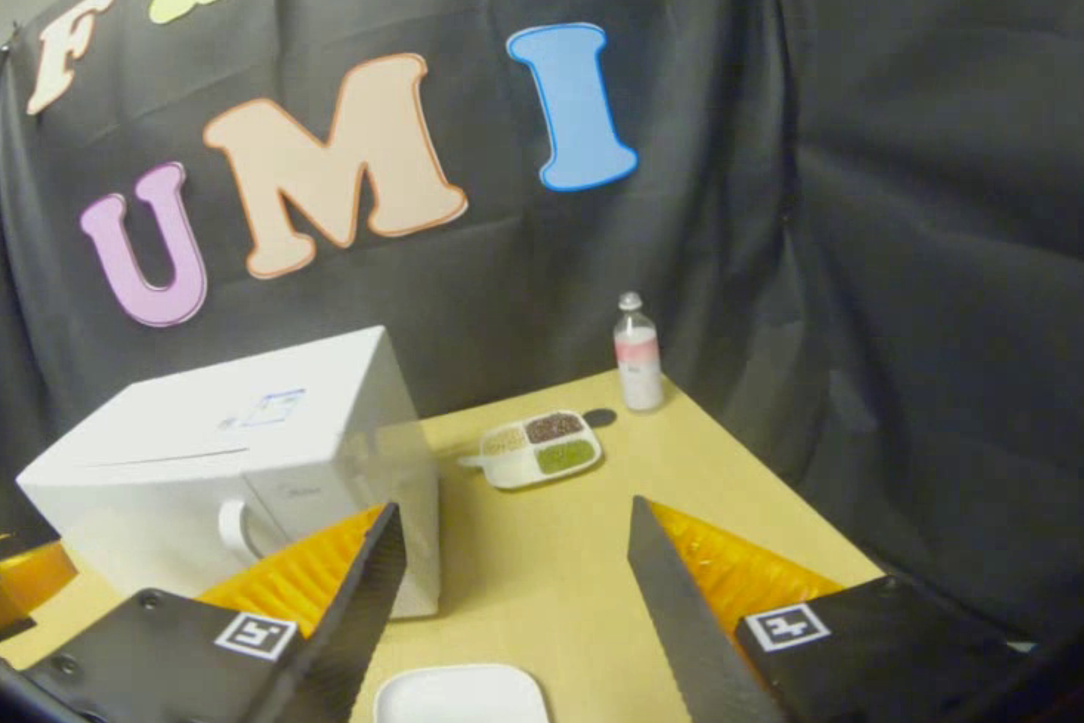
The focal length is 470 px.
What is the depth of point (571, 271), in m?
0.747
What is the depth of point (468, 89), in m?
0.623
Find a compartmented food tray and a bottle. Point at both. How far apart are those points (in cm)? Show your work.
Compartmented food tray: pixel (542, 447), depth ≈ 61.1 cm
Bottle: pixel (638, 351), depth ≈ 61.4 cm
Difference across the image ≈ 19.5 cm
Depth difference = 61.4 - 61.1 = 0.3 cm
Straight-line distance = sqrt(difference across the image^2 + depth difference^2) = sqrt(19.5^2 + 0.3^2) = 19.5 cm
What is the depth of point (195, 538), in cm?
29.0
